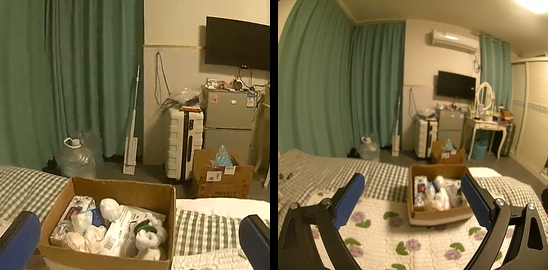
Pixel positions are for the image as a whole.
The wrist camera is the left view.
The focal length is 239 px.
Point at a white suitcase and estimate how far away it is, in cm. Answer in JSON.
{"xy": [184, 142], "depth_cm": 183.9}
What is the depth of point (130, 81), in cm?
221.8
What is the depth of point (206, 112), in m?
1.778
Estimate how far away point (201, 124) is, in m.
1.773
